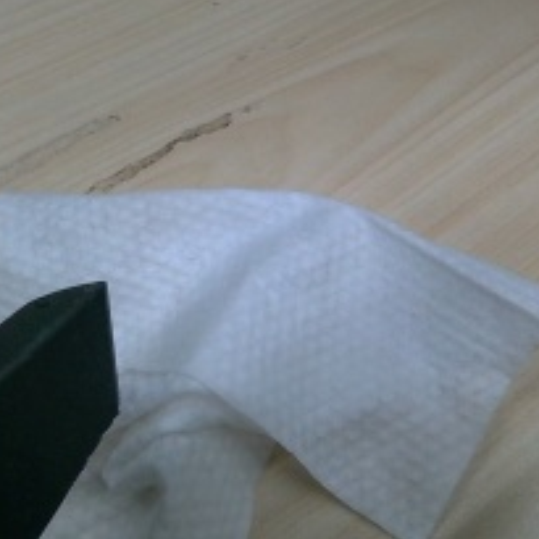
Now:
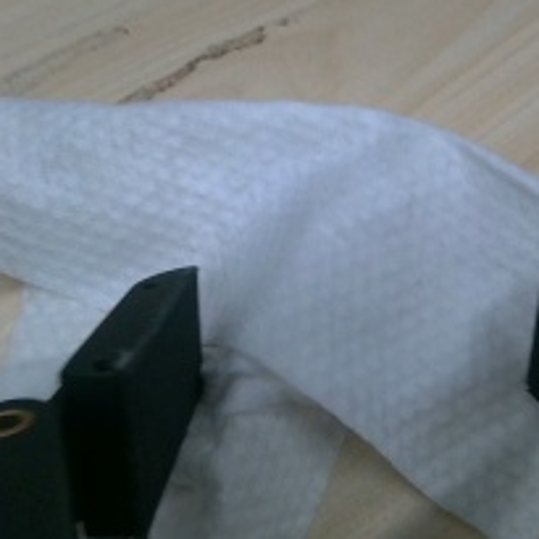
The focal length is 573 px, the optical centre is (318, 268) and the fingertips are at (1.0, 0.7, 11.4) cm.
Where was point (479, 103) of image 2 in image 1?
[404, 174]
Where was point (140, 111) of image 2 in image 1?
[113, 199]
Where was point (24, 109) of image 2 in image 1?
[22, 199]
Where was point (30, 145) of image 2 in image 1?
[24, 227]
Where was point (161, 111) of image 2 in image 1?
[130, 199]
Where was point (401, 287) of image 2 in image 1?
[320, 329]
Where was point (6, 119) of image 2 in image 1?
[6, 208]
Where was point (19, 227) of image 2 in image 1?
[11, 292]
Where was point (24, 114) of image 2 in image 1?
[21, 203]
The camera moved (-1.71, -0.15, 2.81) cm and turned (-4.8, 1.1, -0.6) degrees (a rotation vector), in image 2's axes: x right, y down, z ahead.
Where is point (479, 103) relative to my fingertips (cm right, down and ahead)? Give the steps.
In image 1: (404, 174)
Lens distortion: small
With the camera's turn undone = (404, 174) rotated by (4.8, -1.1, 0.6) degrees = (395, 125)
Shift in x = 395 - 479 = -84 px
Pixels from centre = 395 - 318 = 77 px
Depth = (focal length * move right - pixels from centre * move ahead) / shift = (573 * (-1.71) - 77 * 2.81) / (-84) = (-979.83 - 216.37) / (-84) = -1196.2 / (-84) = 14.2 cm
Right of the camera = (x - centre x) * depth / focal length = (479 - 318) * 14.2 / 573 = 4.0 cm
Down from the camera = (y - centre y) * depth / focal length = (103 - 268) * 14.2 / 573 = -4.1 cm
Offset = (right, down, depth) - fingertips = (4.0, -4.1, 14.2) - (1.0, 0.7, 11.4) = (3.0, -4.8, 2.8) cm
If I closed now, would that point be between the fingertips? no
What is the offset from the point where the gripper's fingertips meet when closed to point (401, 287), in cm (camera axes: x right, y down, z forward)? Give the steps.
In image 1: (320, 329)
Lens distortion: small
With the camera's turn undone = (320, 329) rotated by (4.8, -1.1, 0.6) degrees = (309, 281)
Shift in x = 309 - 401 = -92 px
Pixels from centre = 309 - 318 = -9 px
Depth = (focal length * move right - pixels from centre * move ahead) / shift = (573 * (-1.71) - (-9) * 2.81) / (-92) = (-979.83 - (-25.29)) / (-92) = -954.54 / (-92) = 10.4 cm
Right of the camera = (x - centre x) * depth / focal length = (401 - 318) * 10.4 / 573 = 1.5 cm
Down from the camera = (y - centre y) * depth / focal length = (287 - 268) * 10.4 / 573 = 0.3 cm
Offset = (right, down, depth) - fingertips = (1.5, 0.3, 10.4) - (1.0, 0.7, 11.4) = (0.5, -0.4, -1.0) cm
If I closed now, would that point be between the fingertips? yes
